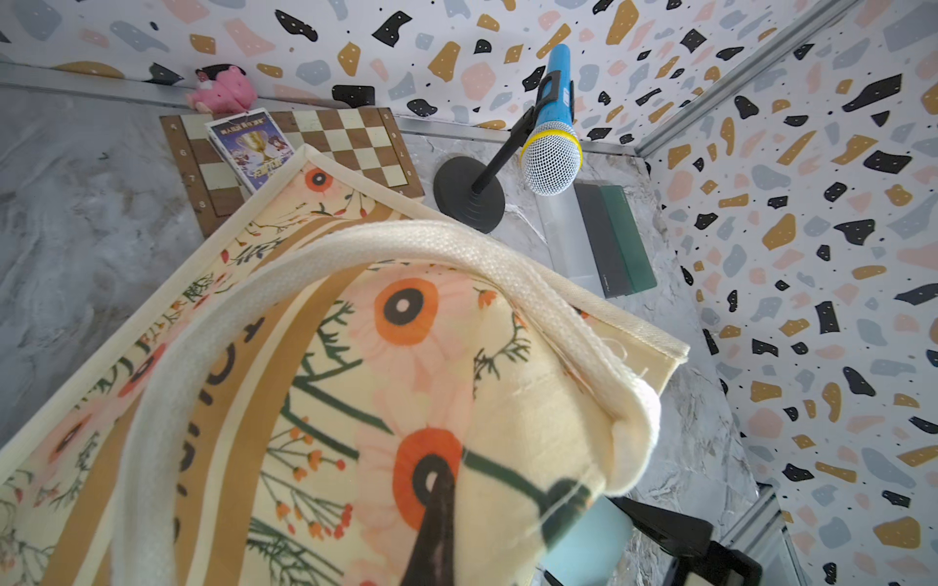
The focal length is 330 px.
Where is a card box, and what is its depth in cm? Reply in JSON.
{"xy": [251, 147], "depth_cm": 32.0}
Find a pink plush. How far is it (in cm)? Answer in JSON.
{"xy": [221, 91], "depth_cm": 34.3}
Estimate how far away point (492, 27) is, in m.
0.405
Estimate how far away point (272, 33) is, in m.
0.343
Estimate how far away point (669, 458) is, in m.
0.558
